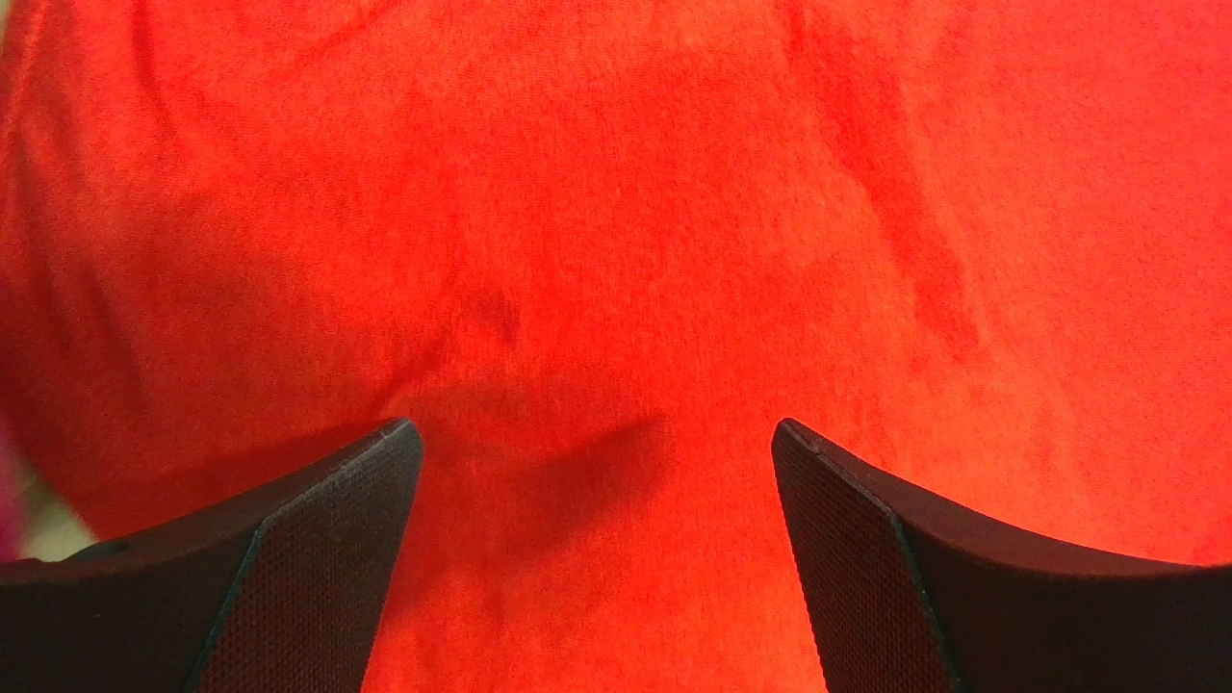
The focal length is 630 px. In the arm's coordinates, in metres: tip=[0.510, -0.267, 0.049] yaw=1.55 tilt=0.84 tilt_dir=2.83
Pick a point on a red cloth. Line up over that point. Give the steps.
Red cloth: pixel (597, 232)
Spot straight below the gripper: (571, 415)
Error right in the image ≈ 0.007 m
Error up in the image ≈ 0.050 m
Image right, in the arm's axes = (cos(yaw), sin(yaw)) = (cos(1.55), sin(1.55)) = (0.021, 1.000)
Image up, in the arm's axes = (-sin(yaw), cos(yaw)) = (-1.000, 0.021)
Move = error right · image right + error up · image up = 0.007 · (0.021, 1.000) + 0.050 · (-1.000, 0.021) = (-0.050, 0.008) m
Goal = tip + move = (0.510, -0.267) + (-0.050, 0.008) = (0.460, -0.259) m
Length of the move = √((-0.050)² + 0.008²) = 0.051 m
Lined up already (within 0.02 m)? 0.051 ≥ 0.02, so no
